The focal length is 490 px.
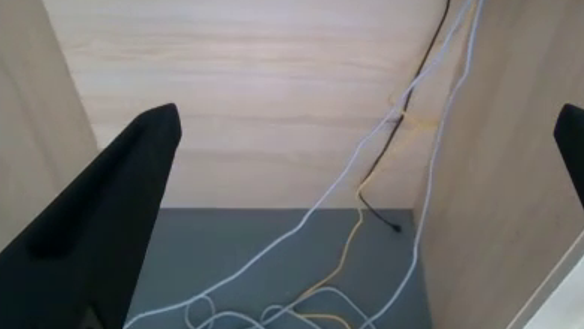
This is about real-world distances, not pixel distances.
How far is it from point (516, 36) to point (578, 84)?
6.56 inches

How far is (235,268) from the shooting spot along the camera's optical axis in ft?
3.743

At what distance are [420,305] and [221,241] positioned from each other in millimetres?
474

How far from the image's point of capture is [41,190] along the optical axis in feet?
2.835

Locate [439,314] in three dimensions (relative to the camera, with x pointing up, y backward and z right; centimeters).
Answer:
(-31.2, -101.4, 30.7)

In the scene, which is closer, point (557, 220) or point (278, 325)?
point (557, 220)

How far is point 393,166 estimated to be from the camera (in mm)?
1104

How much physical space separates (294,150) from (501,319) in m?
0.543

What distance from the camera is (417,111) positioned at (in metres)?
0.977

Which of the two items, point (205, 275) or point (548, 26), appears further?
point (205, 275)

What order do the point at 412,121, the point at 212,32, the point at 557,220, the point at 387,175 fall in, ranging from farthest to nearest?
the point at 387,175 > the point at 412,121 > the point at 212,32 > the point at 557,220

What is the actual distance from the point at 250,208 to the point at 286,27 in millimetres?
519

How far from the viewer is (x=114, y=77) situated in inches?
37.38

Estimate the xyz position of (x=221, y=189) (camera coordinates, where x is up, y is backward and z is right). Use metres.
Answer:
(-0.059, -1.189, -0.164)

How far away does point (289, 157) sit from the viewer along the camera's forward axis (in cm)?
110.9

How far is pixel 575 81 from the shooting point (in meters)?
0.532

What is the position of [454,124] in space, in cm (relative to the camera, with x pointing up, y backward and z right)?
(7.4, -91.4, 31.0)

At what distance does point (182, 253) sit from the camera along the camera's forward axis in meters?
1.161

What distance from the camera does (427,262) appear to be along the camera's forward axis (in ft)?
3.595

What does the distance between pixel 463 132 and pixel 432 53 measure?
0.155 metres

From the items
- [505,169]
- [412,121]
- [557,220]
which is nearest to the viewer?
[557,220]

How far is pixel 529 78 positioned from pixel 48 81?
765 millimetres

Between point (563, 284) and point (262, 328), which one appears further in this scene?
point (262, 328)
